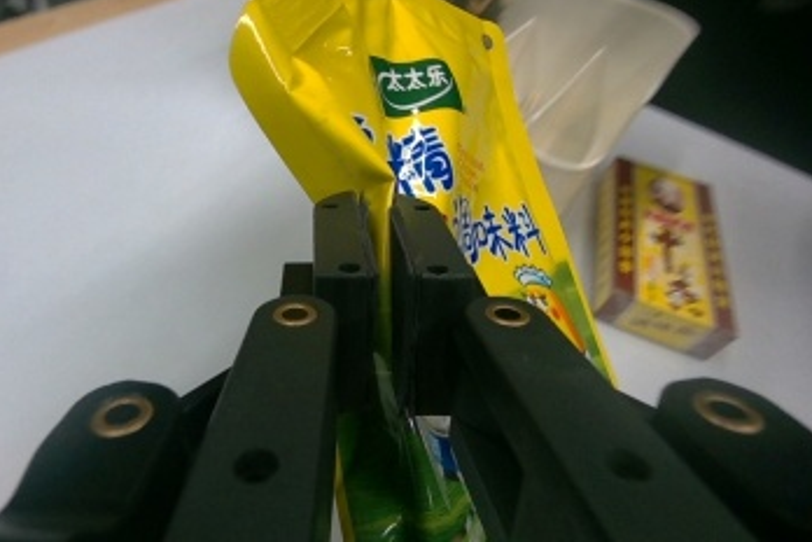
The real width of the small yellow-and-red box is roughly 65 mm.
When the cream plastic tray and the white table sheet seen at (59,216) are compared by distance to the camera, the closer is the white table sheet.
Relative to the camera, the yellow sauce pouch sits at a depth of 134 mm.
